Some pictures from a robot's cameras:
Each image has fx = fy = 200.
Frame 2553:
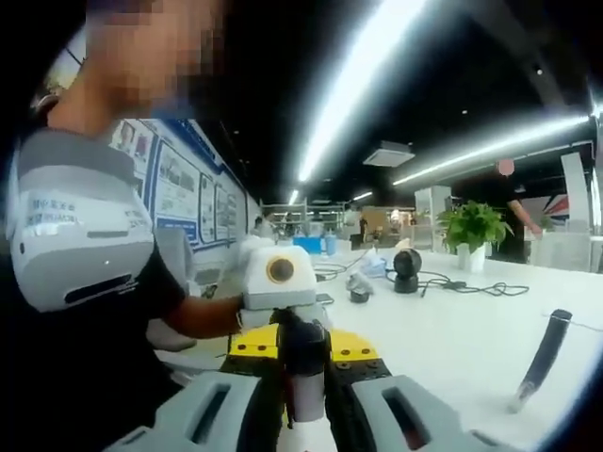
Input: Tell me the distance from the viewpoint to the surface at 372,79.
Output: About 1.79 m.
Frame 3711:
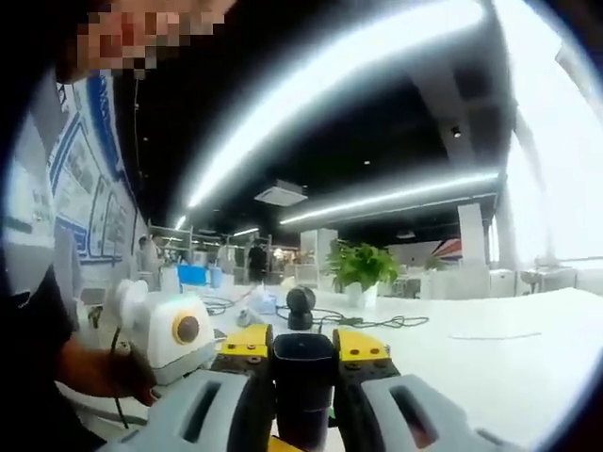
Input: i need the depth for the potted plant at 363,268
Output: About 0.87 m.
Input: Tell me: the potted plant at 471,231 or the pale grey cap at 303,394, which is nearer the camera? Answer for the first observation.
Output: The pale grey cap.
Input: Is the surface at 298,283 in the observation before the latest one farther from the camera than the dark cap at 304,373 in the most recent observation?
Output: Yep.
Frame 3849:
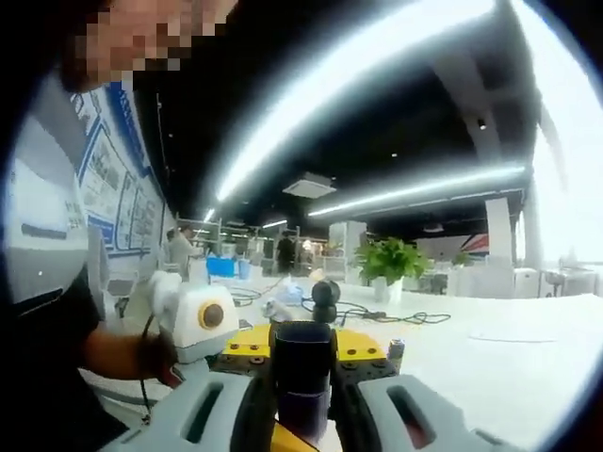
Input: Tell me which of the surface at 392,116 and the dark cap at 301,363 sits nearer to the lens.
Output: The dark cap at 301,363.
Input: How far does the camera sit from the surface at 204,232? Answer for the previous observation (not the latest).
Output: About 4.98 m.
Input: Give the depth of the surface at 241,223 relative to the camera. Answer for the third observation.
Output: About 5.27 m.
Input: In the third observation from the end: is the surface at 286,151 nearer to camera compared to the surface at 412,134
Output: Nope.
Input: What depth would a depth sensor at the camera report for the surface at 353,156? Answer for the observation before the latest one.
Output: About 3.03 m.
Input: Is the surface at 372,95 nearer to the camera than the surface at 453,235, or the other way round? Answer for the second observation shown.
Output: The surface at 372,95.
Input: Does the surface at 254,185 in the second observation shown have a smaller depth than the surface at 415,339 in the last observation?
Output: Nope.
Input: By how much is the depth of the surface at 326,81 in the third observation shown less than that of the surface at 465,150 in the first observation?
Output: 1.39 m.
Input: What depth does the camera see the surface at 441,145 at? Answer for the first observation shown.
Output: About 3.07 m.
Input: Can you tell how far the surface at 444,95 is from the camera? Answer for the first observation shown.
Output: About 1.73 m.
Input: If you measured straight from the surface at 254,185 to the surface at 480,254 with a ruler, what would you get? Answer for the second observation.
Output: About 5.61 m.
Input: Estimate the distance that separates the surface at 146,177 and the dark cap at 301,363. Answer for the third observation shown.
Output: About 3.98 m.
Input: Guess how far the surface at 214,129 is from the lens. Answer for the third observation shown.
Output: About 2.46 m.
